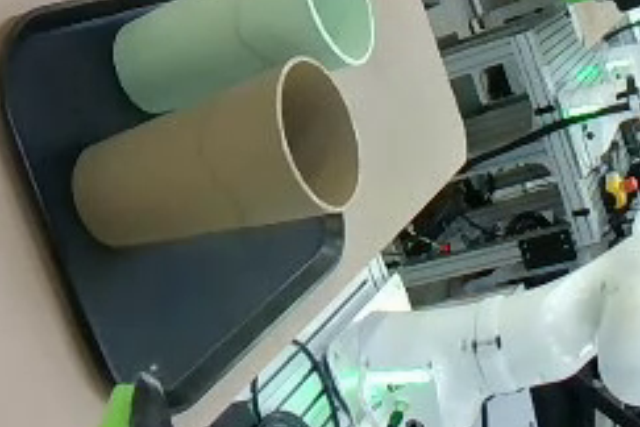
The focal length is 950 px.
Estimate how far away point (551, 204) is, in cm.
281.5
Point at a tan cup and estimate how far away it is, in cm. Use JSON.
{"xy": [256, 154], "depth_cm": 48.8}
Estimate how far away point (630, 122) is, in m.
2.753
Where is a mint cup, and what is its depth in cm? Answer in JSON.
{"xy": [298, 1], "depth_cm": 55.3}
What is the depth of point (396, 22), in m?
1.109
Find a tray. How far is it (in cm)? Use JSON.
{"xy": [175, 312], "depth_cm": 61.3}
